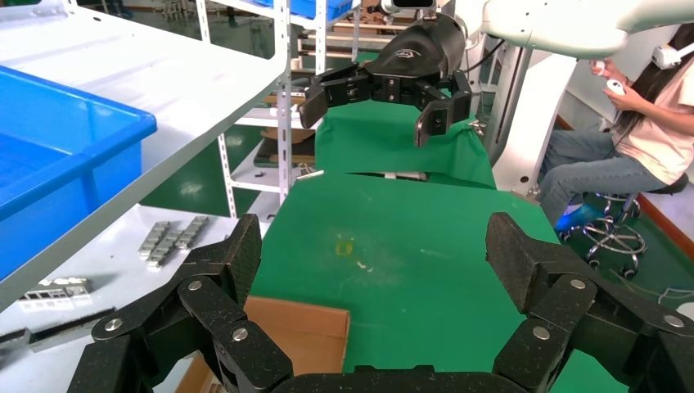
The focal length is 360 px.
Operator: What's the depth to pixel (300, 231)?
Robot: 28.5 inches
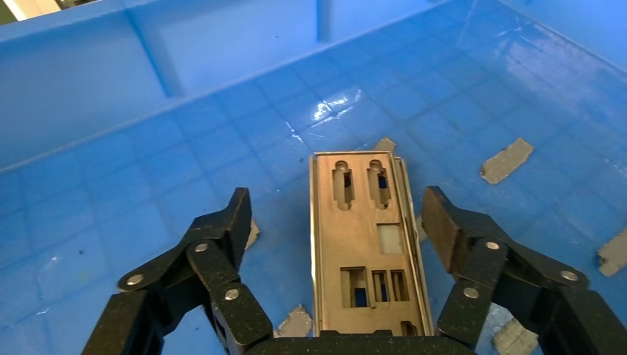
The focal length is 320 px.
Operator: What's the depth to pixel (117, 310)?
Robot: 3.4 inches
